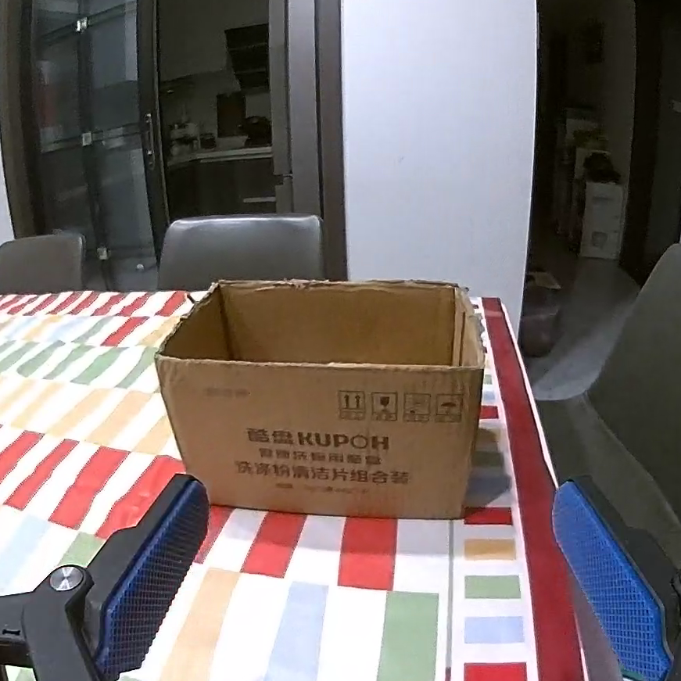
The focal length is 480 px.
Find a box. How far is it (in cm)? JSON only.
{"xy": [306, 397], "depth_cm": 31.8}
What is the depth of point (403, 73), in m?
1.295
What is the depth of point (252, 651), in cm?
26.6
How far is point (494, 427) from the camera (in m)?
0.487
